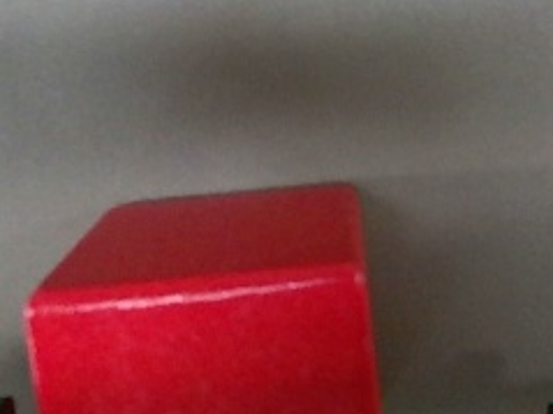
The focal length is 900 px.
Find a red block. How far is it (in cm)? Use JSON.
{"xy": [202, 334], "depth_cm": 12.7}
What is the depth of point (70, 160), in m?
0.172
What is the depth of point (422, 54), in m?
0.170
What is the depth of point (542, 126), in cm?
17.2
